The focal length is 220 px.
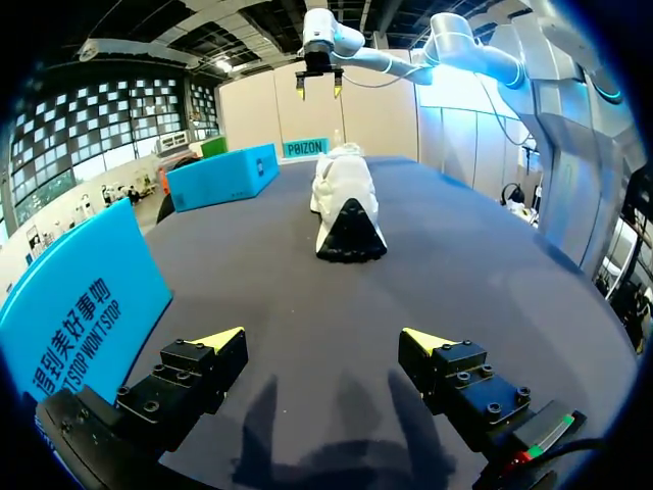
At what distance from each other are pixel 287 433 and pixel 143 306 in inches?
7.90

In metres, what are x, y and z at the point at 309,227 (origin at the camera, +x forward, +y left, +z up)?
(0.368, 0.025, 0.039)

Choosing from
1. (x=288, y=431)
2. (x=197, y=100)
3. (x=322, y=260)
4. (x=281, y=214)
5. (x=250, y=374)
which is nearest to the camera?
(x=288, y=431)

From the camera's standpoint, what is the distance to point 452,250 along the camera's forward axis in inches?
10.31

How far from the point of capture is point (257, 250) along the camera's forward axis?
31.4 cm

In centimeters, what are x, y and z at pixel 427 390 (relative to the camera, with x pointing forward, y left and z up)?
(6.6, -4.1, -5.6)

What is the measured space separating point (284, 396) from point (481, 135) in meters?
2.898

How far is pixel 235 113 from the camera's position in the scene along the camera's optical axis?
2257mm

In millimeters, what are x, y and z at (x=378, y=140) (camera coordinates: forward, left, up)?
(2086, -582, 1195)

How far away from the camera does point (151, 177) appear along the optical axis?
5.035m

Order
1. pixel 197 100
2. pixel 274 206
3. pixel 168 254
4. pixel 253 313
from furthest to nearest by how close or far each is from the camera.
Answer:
pixel 197 100 > pixel 274 206 > pixel 168 254 > pixel 253 313

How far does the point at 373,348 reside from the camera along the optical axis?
0.519 feet

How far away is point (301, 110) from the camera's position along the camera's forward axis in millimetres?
2114

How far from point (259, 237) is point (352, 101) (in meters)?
2.266

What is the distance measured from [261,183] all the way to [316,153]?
1397 millimetres

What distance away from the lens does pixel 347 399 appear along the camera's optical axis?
0.123 m

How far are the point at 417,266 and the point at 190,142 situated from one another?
4217 mm

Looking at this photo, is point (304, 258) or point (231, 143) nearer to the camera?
point (304, 258)

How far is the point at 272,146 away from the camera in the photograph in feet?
2.591

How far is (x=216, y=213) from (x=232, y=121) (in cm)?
261.2

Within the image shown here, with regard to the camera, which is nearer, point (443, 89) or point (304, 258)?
point (304, 258)

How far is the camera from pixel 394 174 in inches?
26.73
